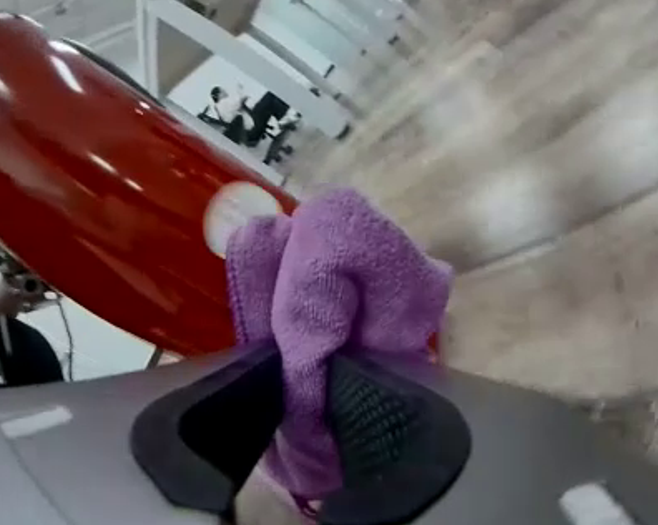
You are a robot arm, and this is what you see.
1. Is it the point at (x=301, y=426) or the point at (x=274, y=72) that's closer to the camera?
It's the point at (x=301, y=426).
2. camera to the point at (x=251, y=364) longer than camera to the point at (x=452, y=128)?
No.
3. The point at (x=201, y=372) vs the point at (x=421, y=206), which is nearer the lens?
It looks like the point at (x=201, y=372) is nearer.
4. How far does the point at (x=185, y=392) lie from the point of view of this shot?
Roughly 6.1 cm.
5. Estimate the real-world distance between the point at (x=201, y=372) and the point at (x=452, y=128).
Just about 34.1 cm.
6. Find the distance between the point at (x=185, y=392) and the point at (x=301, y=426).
Approximately 6.7 cm.
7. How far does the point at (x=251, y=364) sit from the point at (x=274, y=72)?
Straight line: 73.9 cm.
